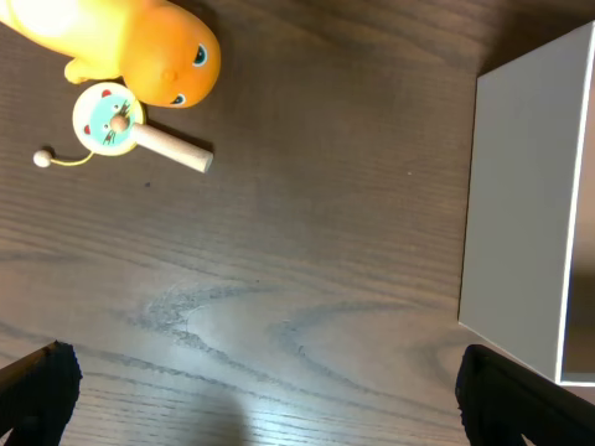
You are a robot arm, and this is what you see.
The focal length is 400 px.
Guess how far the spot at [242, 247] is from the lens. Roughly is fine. Roughly 12 in
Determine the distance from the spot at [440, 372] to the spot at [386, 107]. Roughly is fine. Roughly 8 in
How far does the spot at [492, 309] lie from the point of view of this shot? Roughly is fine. Roughly 11 in
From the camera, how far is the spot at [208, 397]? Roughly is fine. Roughly 12 in
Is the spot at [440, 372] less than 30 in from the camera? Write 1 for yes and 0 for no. 1
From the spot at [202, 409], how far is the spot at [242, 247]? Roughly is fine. Roughly 5 in
